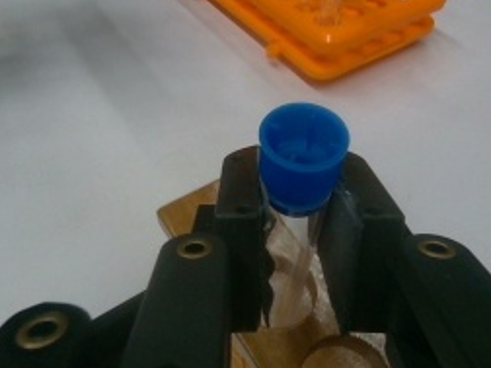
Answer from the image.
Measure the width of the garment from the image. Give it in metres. garment not found
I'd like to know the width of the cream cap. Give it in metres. cream cap not visible
